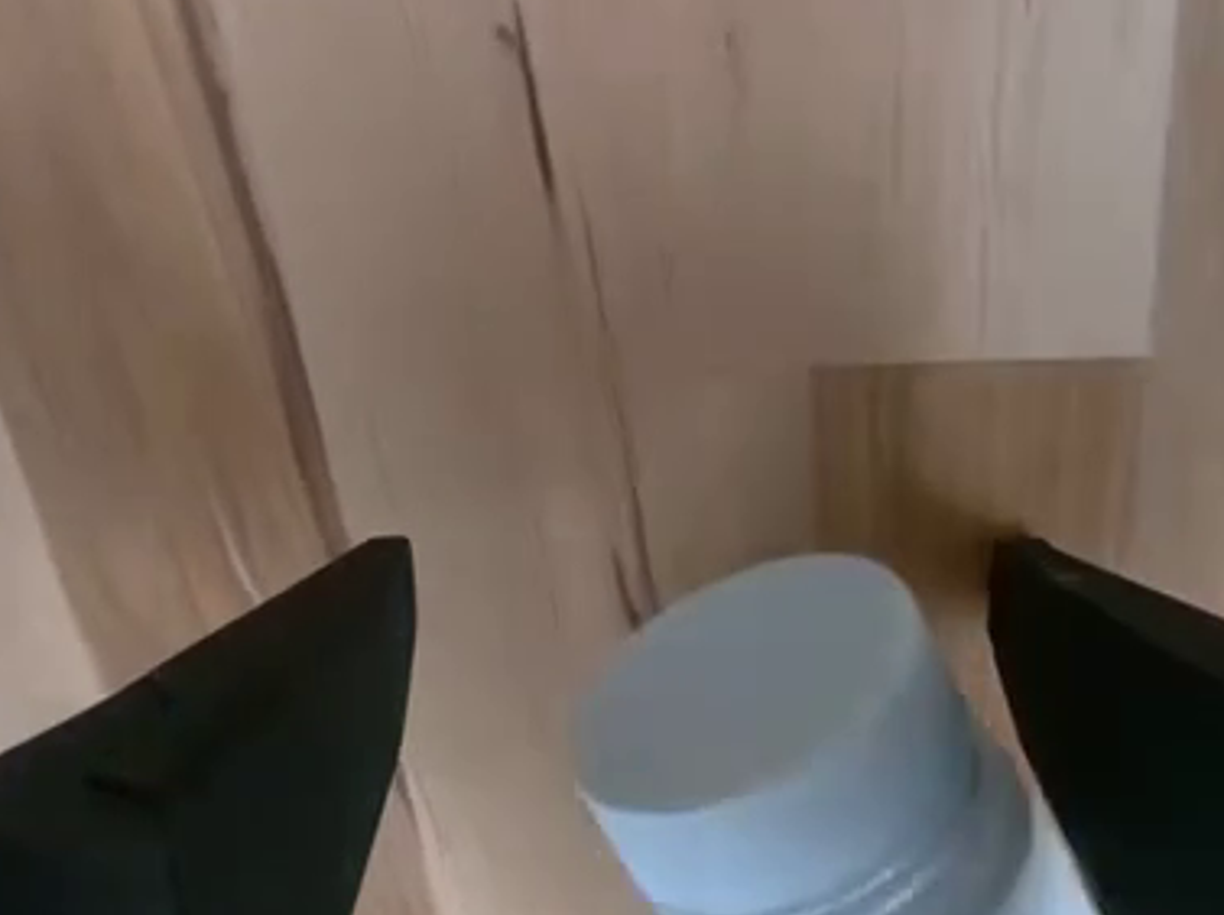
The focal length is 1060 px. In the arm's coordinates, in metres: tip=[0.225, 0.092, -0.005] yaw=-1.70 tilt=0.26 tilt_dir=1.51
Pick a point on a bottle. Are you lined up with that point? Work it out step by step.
Bottle: at (829, 829)
Where the gripper would land: (724, 577)
Error right in the picture ≈ 0.013 m
Error up in the picture ≈ -0.009 m
Picture right, in the arm's axes = (cos(yaw), sin(yaw)) = (cos(-1.70), sin(-1.70)) = (-0.129, -0.992)
Picture up, in the arm's axes = (-sin(yaw), cos(yaw)) = (0.992, -0.129)
Move = error right × picture right + error up × picture up = 0.013 × (-0.129, -0.992) + (-0.009) × (0.992, -0.129) = (-0.011, -0.012) m
Goal = tip + move = (0.225, 0.092) + (-0.011, -0.012) = (0.214, 0.080) m
Length of the move = √((-0.011)² + (-0.012)²) = 0.016 m
Lined up (within 0.02 m)? 0.016 < 0.02, so yes
